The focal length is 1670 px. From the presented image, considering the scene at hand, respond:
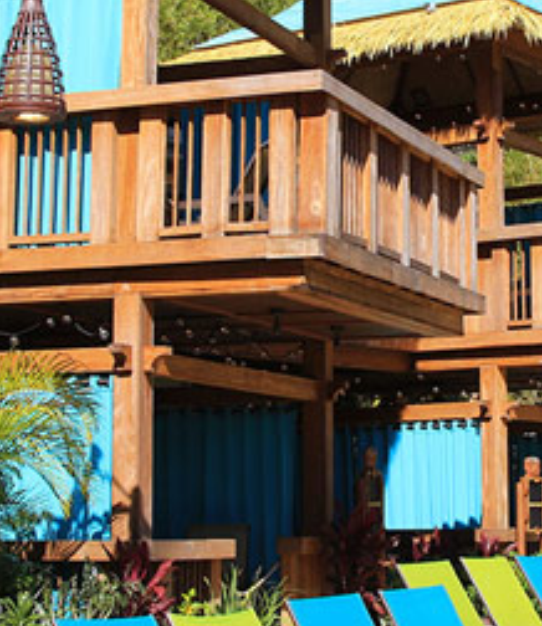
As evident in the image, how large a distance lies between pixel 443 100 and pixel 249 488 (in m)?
7.93

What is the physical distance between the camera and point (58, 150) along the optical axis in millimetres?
10524

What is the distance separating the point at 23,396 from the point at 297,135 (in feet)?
7.30

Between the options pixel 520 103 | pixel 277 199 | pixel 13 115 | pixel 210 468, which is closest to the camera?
pixel 13 115

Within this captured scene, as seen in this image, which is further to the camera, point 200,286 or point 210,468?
point 210,468

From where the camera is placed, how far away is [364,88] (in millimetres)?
18726

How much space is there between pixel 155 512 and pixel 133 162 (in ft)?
11.1

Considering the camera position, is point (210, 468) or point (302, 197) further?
point (210, 468)

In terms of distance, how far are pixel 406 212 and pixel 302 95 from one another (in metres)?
1.64

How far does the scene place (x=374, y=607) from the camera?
39.4ft

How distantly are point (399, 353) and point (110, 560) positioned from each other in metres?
5.90

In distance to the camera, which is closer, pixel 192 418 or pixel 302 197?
pixel 302 197

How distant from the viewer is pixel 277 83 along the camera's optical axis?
31.3 ft

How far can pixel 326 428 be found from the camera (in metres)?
13.0

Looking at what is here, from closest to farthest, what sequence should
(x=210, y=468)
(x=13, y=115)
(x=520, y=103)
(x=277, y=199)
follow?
(x=13, y=115)
(x=277, y=199)
(x=210, y=468)
(x=520, y=103)

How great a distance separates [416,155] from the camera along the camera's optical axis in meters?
11.1

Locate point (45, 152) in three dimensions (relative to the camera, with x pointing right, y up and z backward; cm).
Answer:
(-142, 101, -1056)

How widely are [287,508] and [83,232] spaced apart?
11.4ft

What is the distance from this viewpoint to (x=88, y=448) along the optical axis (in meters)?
10.1

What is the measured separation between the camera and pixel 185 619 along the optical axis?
6.70 meters

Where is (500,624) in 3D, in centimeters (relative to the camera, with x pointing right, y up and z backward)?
(124, -168, -905)

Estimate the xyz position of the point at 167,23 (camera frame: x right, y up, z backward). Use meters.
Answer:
(-1.62, 4.55, -26.14)

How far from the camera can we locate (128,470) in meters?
9.99
